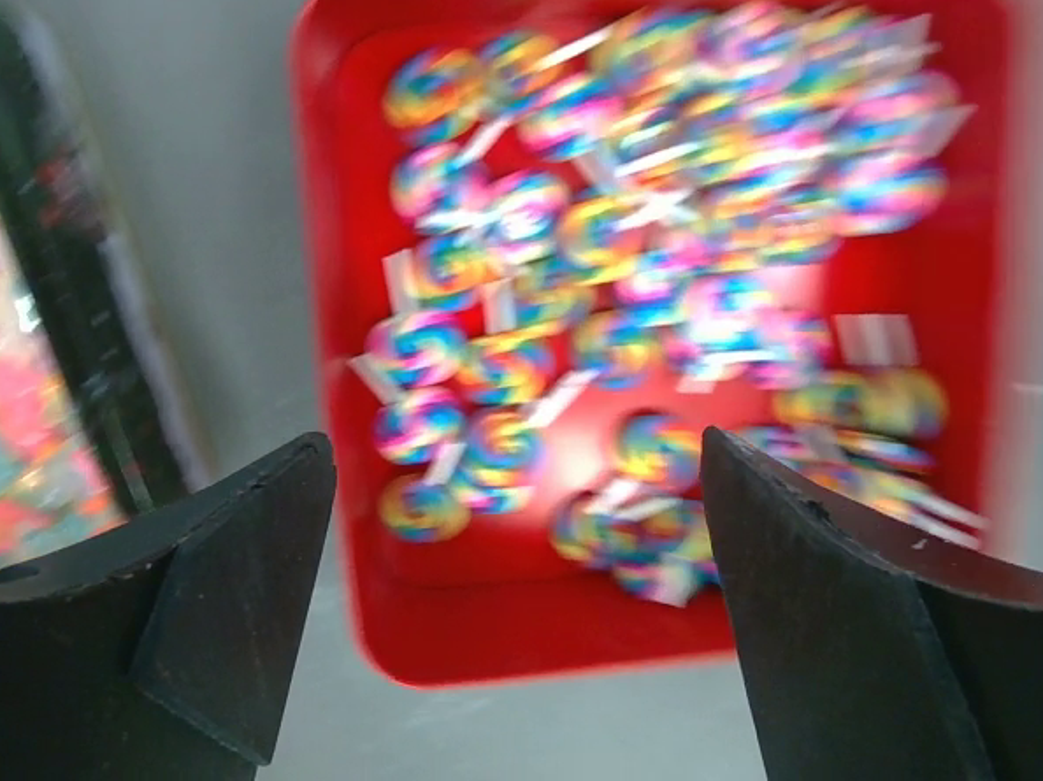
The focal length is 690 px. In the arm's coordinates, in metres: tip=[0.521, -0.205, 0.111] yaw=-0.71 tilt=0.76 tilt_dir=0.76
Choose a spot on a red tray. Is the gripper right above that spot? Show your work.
Red tray: pixel (322, 150)
Spot straight below the gripper: (496, 393)
Error right in the picture ≈ -0.050 m
Error up in the picture ≈ 0.074 m
Picture right, in the arm's axes = (cos(yaw), sin(yaw)) = (cos(-0.71), sin(-0.71)) = (0.758, -0.652)
Picture up, in the arm's axes = (-sin(yaw), cos(yaw)) = (0.652, 0.758)
Move = error right * picture right + error up * picture up = -0.050 * (0.758, -0.652) + 0.074 * (0.652, 0.758) = (0.010, 0.089) m
Target = tip + move = (0.521, -0.205) + (0.010, 0.089) = (0.531, -0.116) m
Distance to move = sqrt(0.010^2 + 0.089^2) = 0.090 m
Lined up (within 0.02 m)? 0.090 >= 0.02, so no
